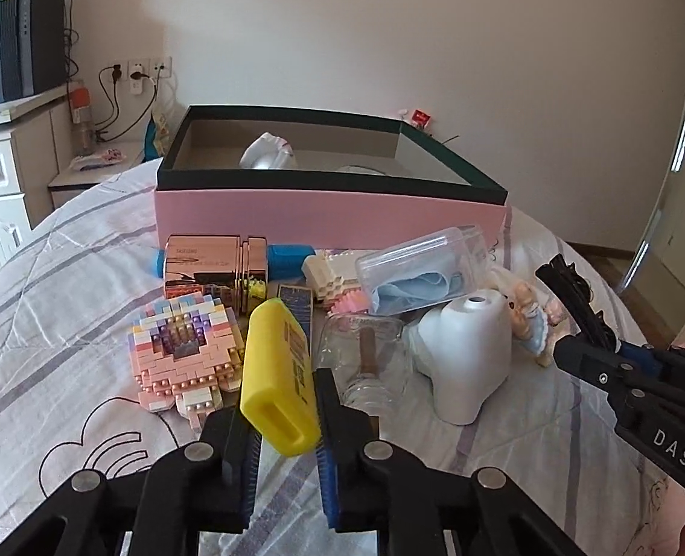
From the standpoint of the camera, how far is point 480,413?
0.171m

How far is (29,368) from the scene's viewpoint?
0.429 feet

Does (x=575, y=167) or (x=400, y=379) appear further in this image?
(x=575, y=167)

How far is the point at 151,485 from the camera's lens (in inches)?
2.30

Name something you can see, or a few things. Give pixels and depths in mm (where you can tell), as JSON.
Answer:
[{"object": "glass bottle", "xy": [365, 364]}, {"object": "pink block model", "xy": [187, 346], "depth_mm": 146}, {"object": "rose-gold case", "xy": [214, 262], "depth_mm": 174}, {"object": "clip", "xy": [573, 298], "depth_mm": 166}, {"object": "yellow highlighter", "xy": [277, 370], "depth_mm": 88}]

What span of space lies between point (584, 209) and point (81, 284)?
2633 mm

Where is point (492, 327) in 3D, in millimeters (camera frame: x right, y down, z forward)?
(70, 22, 161)

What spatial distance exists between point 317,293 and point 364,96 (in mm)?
1382

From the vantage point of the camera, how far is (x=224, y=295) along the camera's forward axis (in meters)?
0.172

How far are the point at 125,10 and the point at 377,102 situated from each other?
105.5 centimetres

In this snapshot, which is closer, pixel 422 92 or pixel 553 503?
pixel 553 503

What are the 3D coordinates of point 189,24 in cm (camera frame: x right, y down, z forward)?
(-50.9, -92.7, 102.7)

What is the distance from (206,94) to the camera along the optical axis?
1.205 meters

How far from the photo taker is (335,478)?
0.234ft

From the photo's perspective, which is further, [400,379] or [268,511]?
[400,379]

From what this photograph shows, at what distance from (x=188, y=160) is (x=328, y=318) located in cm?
24.5

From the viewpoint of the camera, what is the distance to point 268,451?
0.440ft

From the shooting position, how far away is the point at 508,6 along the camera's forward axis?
1.243m
